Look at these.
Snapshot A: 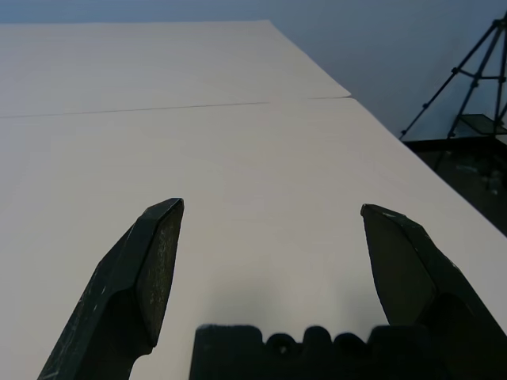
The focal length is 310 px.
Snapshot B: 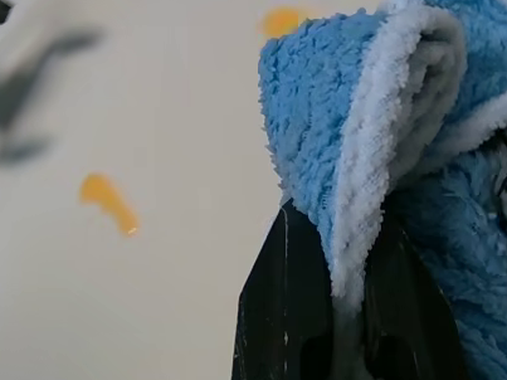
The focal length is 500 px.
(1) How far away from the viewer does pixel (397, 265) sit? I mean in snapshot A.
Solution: 9.5 centimetres
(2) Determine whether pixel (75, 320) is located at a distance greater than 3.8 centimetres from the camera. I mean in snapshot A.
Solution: yes
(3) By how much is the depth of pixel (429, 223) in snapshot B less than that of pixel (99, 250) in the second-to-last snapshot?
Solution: 11.1 centimetres
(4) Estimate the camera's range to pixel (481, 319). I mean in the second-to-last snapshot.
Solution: 6.8 centimetres
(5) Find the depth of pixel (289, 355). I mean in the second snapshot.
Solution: 7.6 centimetres
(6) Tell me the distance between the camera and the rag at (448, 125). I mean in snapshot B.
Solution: 10.3 centimetres
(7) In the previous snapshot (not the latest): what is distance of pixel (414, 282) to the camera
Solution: 8.4 centimetres
